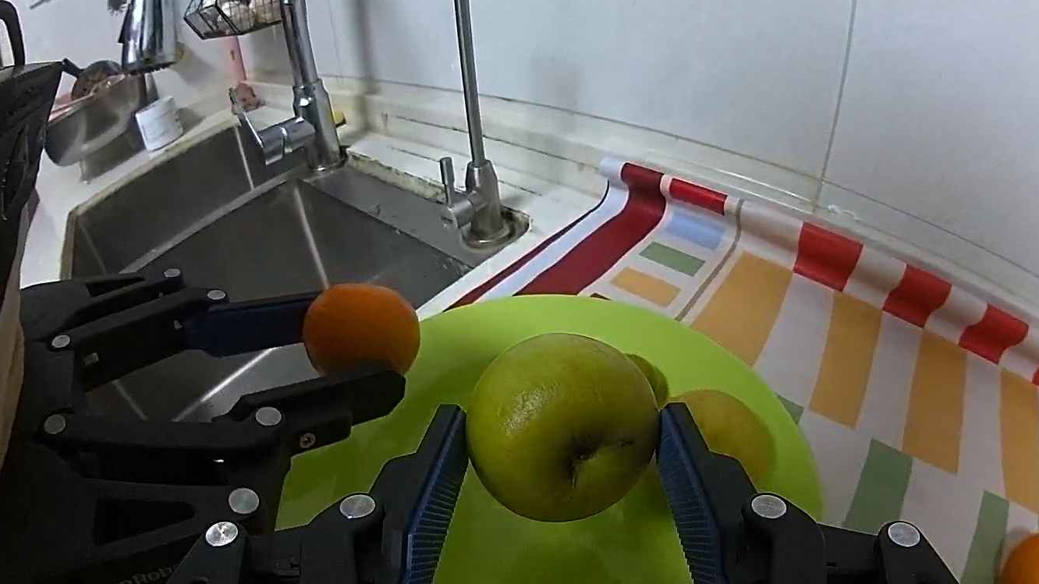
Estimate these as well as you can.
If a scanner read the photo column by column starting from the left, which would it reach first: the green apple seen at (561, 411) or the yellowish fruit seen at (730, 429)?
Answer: The green apple
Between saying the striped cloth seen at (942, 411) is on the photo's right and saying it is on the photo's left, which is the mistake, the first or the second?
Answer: The second
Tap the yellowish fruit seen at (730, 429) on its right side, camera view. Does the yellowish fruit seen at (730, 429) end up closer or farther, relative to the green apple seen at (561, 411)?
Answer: Closer
